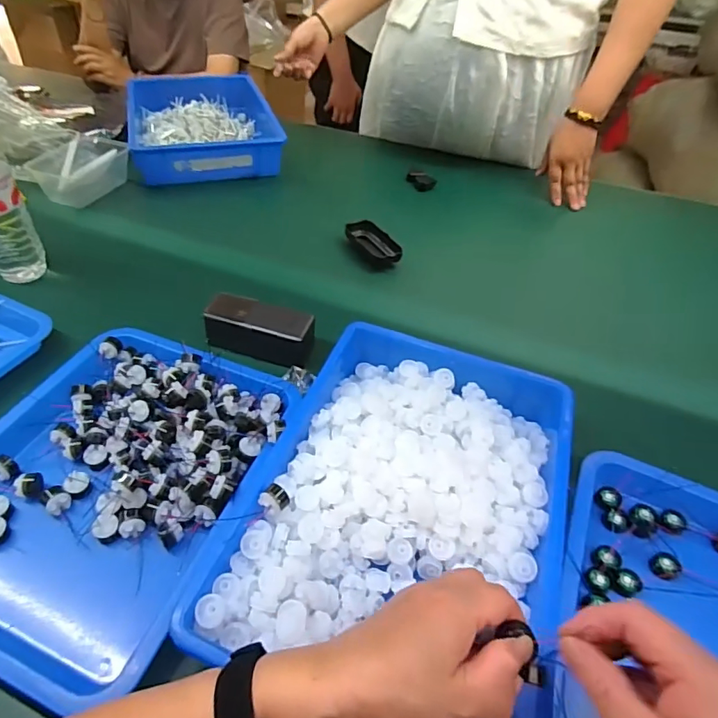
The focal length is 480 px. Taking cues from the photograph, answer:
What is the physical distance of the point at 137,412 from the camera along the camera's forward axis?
0.472 meters

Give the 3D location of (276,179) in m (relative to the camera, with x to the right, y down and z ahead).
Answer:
(-0.181, -0.383, 1.026)

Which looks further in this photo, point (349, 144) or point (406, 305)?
point (349, 144)

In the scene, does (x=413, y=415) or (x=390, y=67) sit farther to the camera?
(x=390, y=67)

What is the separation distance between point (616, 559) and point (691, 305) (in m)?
0.655

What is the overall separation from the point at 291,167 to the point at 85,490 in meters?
0.816

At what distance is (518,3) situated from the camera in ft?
2.787

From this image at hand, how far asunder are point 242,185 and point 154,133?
218mm

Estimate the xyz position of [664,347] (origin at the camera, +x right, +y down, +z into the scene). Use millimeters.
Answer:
(527, -20, 901)

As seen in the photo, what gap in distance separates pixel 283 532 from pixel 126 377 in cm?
25.9

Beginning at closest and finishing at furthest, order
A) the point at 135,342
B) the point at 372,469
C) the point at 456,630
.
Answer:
the point at 456,630 < the point at 372,469 < the point at 135,342

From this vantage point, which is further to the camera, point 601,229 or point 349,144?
point 349,144

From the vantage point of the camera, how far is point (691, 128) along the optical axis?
6.294 ft

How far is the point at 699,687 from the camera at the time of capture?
0.232 m

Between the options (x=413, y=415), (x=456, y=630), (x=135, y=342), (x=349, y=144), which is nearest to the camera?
(x=456, y=630)

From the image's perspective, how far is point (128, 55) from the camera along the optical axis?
130.7 centimetres

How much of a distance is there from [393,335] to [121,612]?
1.241 ft

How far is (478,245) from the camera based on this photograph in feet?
3.126

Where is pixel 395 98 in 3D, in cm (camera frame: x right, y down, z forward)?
(7.0, -54.5, 103.2)

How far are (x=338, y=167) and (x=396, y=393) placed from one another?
2.286 ft

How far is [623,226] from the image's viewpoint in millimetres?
964

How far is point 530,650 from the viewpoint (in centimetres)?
27.5

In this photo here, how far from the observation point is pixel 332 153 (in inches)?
41.98
